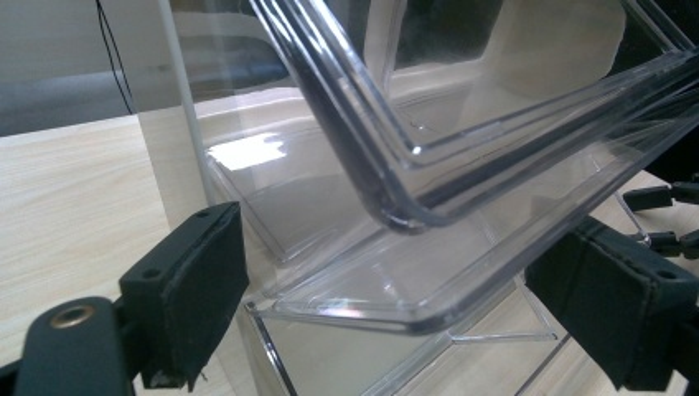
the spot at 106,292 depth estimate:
24.2 cm
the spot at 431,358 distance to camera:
24.1 cm
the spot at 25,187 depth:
30.2 cm
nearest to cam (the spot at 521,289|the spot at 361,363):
The spot at 361,363
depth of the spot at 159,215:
29.9 cm
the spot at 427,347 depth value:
24.6 cm
